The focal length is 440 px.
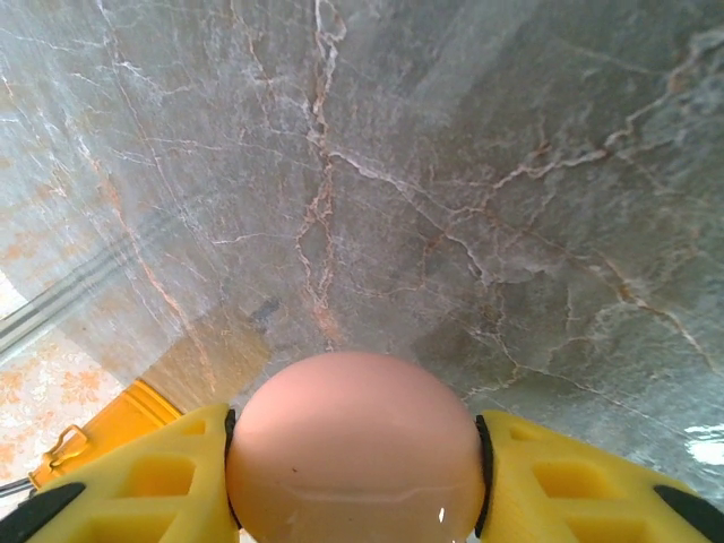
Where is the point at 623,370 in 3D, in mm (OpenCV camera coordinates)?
(47, 19, 79)

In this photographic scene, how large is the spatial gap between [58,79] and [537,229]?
0.468 ft

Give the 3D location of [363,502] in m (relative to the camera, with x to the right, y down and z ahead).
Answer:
(0.000, 0.037, 0.069)

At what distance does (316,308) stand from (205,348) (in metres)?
0.125

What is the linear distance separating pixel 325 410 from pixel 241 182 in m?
0.063

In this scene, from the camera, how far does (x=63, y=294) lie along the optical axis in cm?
38.1

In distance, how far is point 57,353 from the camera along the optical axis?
2.091 ft

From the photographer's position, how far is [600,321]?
0.076 metres

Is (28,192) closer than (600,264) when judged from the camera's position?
No

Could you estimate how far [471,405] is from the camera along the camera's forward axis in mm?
117

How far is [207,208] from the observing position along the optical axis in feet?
0.425

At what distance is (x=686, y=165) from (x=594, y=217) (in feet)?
0.044

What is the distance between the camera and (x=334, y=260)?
10.9 centimetres

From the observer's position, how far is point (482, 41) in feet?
0.188

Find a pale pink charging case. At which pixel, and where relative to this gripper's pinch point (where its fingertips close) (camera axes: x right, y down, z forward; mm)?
[356,442], offset (-2, -7, -23)

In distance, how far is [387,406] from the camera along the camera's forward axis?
0.241 ft

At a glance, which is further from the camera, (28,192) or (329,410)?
(28,192)
